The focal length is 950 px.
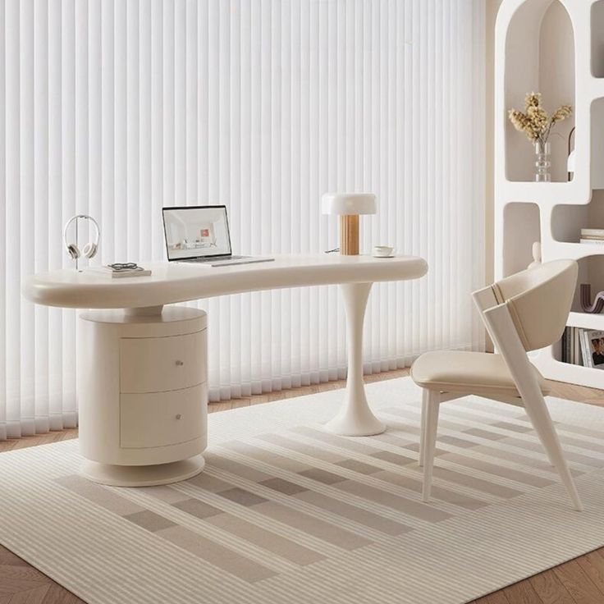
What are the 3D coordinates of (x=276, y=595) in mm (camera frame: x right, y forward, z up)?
(-62, 2303, -709)

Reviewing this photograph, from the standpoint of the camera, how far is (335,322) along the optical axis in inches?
194

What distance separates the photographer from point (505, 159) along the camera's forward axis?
5.09 m

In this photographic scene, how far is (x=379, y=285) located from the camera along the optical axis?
5117mm

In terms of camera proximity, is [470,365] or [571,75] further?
[571,75]

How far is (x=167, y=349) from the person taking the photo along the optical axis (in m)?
3.07

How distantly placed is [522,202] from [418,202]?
1.87 feet

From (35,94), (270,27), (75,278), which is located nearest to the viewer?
(75,278)

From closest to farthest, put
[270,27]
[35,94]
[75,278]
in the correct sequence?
[75,278] → [35,94] → [270,27]

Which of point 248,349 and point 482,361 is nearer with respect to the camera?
point 482,361

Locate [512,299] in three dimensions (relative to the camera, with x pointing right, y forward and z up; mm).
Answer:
(628, 2844, 9)

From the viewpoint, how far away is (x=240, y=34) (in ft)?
14.5

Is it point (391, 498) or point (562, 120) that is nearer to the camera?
point (391, 498)

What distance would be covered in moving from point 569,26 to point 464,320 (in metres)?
1.73

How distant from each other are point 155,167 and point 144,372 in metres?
1.37

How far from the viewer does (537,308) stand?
287 cm

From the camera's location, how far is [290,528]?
9.02 feet

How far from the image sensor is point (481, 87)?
5.50 m

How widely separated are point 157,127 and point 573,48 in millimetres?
2345

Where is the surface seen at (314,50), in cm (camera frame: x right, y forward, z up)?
(6, 472, 125)

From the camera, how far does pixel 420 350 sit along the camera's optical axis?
538 cm

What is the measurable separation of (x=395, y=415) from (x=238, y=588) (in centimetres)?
186

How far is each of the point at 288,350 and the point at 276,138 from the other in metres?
1.04
